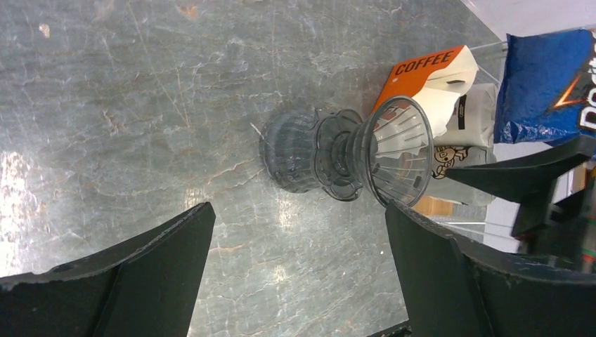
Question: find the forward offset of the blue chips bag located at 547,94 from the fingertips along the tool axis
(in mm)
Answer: 233

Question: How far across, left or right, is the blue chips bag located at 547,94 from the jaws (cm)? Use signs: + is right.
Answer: 31.1

